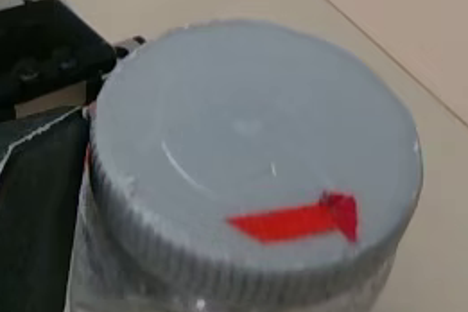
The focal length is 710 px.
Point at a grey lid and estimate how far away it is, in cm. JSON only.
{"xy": [251, 149], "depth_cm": 9.3}
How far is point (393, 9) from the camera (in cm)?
47.8
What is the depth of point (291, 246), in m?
0.08
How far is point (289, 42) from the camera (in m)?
0.12
